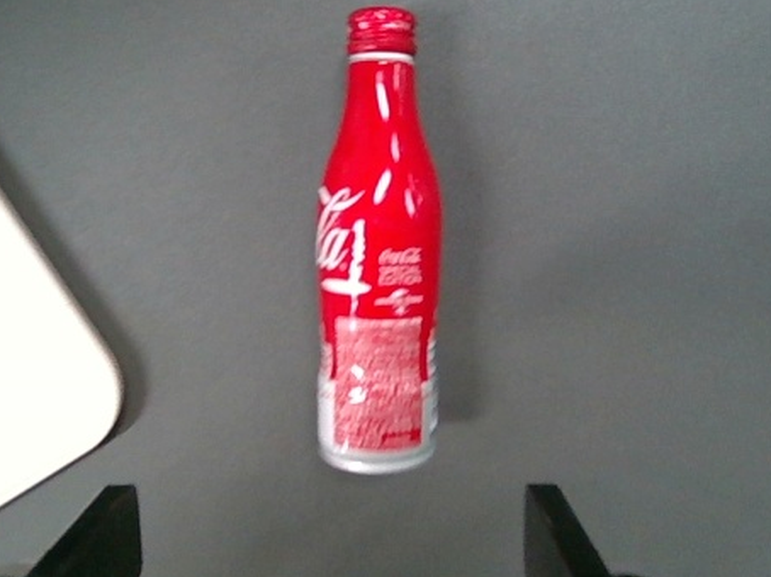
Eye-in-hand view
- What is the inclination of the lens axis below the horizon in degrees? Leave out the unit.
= 80
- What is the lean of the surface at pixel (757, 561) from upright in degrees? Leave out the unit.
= 90
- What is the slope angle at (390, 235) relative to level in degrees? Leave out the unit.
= 14
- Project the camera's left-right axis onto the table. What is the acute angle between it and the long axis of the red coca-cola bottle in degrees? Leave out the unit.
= 90
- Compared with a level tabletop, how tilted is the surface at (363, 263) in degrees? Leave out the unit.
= 6
